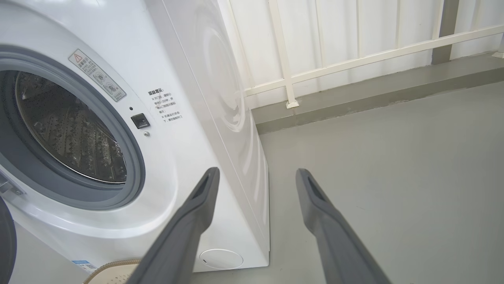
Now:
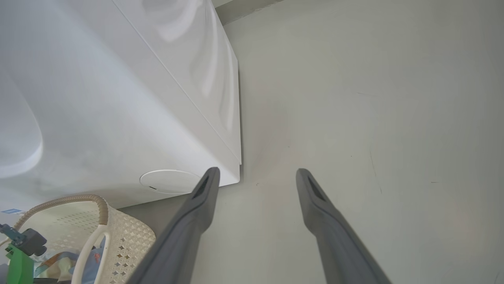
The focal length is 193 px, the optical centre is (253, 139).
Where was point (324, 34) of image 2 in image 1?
[332, 156]
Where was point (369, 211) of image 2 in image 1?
out of view
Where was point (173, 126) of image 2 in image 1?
[243, 223]
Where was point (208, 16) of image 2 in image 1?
[256, 141]
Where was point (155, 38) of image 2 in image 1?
[241, 173]
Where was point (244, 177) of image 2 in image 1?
[271, 262]
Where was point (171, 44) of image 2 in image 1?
[245, 173]
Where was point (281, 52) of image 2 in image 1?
[301, 164]
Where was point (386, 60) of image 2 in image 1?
[376, 184]
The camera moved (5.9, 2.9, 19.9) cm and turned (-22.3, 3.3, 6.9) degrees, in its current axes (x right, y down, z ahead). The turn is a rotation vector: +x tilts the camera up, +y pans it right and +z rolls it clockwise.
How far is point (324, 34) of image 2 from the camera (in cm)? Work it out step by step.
Match in image 1: (332, 156)
Lens distortion: small
Without the rotation = (332, 156) rotated by (22.3, -3.3, -6.9) degrees = (320, 70)
Shift in y = 70 − 34 = 36 px
Pixels from centre = 70 − 139 = -69 px
Depth = (focal length × move down − pixels from centre × move ahead) / shift = (193 × 2.9 − (-69) × 19.9) / 36 = (559.7 − (-1373.1)) / 36 = 1932.8 / 36 = 53.7 cm
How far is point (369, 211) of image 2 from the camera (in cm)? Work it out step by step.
Match in image 1: out of view, so can't triangulate
Depth ≈ 27.3 cm
